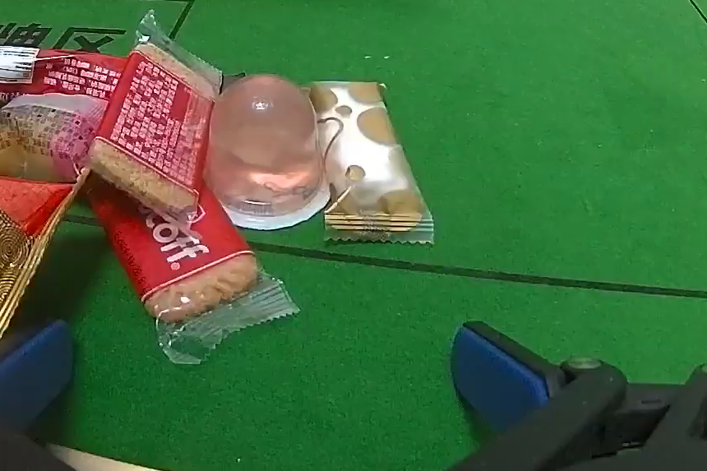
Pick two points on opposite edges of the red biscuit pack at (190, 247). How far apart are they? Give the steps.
True size ≈ 3.4 cm
Edge pixels: (130, 279), (233, 226)
Size in the image = √((233 - 130)² + (279 - 226)²) = 116 px
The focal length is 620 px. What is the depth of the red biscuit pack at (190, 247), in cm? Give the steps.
Depth = focal length · true size / size in the image = 620 · 3.4 / 116 = 18.2 cm
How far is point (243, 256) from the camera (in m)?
0.173
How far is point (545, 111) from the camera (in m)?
0.236
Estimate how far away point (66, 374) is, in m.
0.137
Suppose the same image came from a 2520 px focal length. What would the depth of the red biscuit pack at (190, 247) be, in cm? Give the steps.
Depth = focal length · true size / size in the image = 2520 · 3.4 / 116 = 73.9 cm
